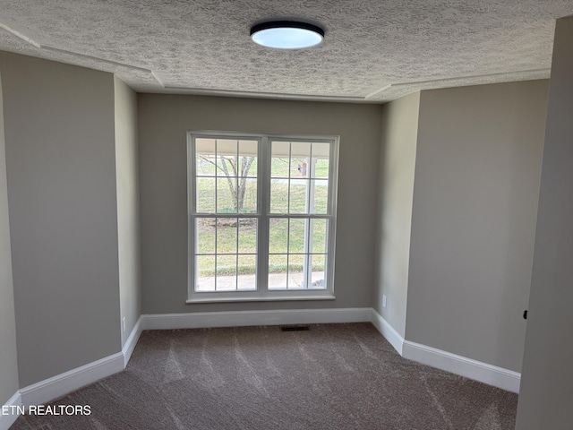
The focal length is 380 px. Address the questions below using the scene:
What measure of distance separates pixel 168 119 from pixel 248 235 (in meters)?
1.45

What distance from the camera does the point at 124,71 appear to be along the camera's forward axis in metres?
2.85

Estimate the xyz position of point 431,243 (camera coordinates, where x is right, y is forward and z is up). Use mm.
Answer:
(1280, 3338, -250)

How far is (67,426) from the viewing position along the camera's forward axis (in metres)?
2.50

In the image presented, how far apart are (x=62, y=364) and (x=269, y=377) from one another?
62.5 inches

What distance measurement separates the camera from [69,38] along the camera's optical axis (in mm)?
2137

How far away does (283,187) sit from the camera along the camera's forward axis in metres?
4.14

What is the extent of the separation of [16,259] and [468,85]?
3.59 m

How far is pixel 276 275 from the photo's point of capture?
13.9ft

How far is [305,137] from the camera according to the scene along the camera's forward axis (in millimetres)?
4090

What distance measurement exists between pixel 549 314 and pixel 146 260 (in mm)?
3421

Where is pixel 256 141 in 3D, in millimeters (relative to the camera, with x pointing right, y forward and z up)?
(-320, 4027, 789)

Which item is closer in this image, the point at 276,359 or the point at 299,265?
the point at 276,359

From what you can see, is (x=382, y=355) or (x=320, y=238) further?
(x=320, y=238)

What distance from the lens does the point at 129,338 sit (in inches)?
135

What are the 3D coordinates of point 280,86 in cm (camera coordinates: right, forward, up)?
(-5, 330, 112)

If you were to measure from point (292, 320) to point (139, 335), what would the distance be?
1.61 meters

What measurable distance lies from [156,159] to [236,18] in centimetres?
230

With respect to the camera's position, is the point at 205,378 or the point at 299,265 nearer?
the point at 205,378

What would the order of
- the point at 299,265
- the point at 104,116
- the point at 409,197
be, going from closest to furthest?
the point at 104,116
the point at 409,197
the point at 299,265

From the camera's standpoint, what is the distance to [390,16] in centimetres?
174

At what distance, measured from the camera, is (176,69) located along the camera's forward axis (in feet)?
9.20

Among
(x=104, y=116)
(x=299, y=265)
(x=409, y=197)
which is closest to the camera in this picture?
(x=104, y=116)
